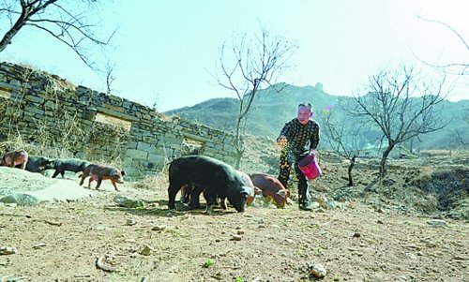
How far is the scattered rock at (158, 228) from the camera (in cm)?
335.5
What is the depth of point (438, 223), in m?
5.414
